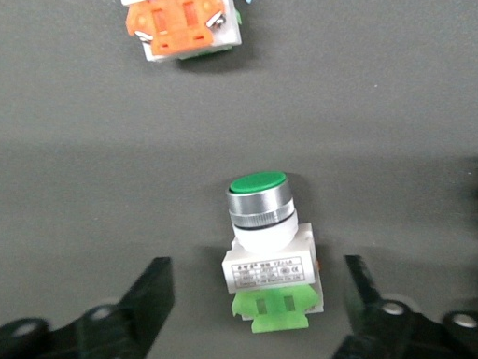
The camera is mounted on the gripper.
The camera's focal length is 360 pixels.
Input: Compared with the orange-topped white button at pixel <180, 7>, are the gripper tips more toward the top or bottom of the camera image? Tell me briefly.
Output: The gripper tips are nearer the bottom of the camera image than the orange-topped white button at pixel <180, 7>.
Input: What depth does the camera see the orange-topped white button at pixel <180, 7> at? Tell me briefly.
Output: Approximately 12.8 centimeters.
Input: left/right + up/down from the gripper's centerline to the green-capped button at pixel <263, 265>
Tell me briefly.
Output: Approximately 0.3 centimeters right and 1.6 centimeters up.
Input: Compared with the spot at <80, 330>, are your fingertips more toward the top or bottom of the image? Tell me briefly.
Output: The fingertips are nearer the top of the image than the spot at <80, 330>.
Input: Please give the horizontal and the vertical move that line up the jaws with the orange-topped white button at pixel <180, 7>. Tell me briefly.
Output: Slide 2.6 centimeters left and 11.5 centimeters up.
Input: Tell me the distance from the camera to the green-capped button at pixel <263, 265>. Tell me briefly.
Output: About 14.7 centimeters from the camera.
